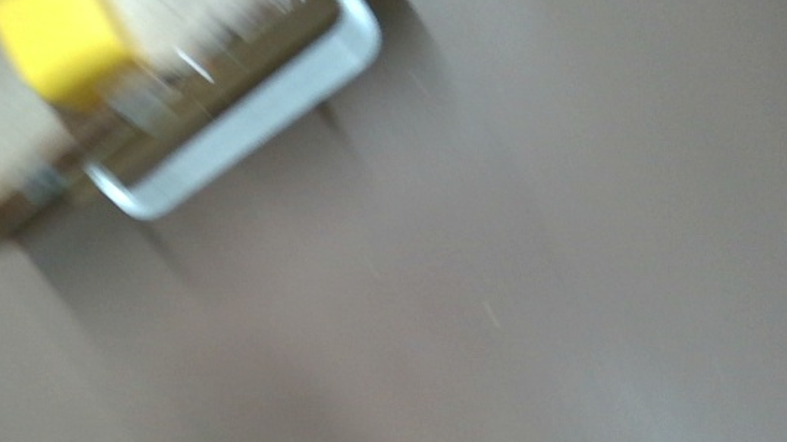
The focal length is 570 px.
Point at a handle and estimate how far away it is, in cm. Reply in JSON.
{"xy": [342, 53], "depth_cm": 29.4}
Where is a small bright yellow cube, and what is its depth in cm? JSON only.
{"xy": [46, 12], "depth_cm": 27.2}
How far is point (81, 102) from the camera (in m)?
0.298
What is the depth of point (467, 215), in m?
0.447
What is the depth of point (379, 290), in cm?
46.0
